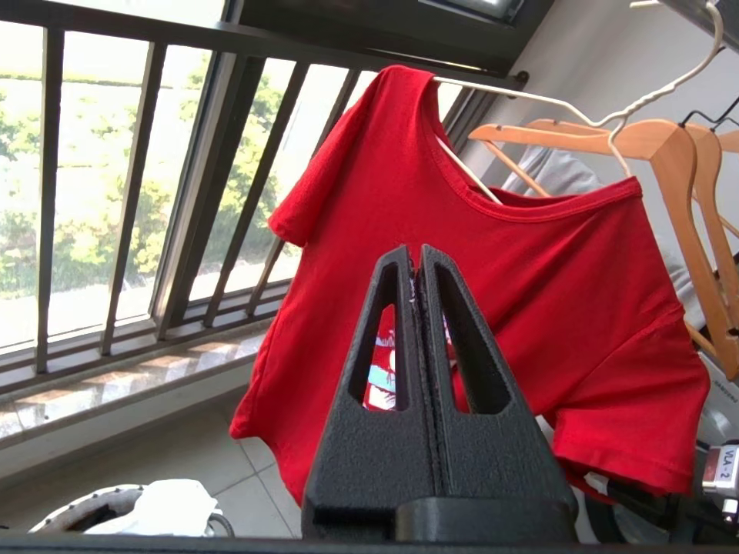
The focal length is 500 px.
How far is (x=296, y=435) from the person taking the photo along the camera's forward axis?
0.75 meters

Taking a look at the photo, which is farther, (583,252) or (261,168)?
(261,168)

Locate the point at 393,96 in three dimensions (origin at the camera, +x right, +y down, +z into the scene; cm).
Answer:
(2.7, -20.5, 56.9)

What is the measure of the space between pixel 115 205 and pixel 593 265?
0.77 metres

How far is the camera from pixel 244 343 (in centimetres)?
133.5

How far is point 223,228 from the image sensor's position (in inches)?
43.69

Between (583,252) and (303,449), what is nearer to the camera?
(583,252)

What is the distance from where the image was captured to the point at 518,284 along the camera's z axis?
0.52 metres

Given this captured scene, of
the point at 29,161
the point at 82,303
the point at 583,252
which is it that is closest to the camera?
the point at 583,252

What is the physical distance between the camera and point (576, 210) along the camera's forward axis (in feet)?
1.58

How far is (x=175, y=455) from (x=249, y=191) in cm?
73.4

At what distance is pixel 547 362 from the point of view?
536mm

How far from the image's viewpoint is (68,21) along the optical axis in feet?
1.62

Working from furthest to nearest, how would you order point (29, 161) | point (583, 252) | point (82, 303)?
point (82, 303) → point (29, 161) → point (583, 252)

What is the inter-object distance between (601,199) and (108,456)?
1.28 metres

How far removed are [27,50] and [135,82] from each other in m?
0.14

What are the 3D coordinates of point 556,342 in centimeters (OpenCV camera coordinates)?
(19.7, 6.9, 52.7)

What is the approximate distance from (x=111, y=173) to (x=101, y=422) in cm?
56.4

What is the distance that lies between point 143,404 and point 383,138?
0.90 metres

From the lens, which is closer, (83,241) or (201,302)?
(83,241)

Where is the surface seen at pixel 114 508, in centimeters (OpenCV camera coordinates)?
(-47.7, 43.2, 92.0)

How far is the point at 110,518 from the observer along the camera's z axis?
923mm

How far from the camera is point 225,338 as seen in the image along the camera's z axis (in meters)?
1.32
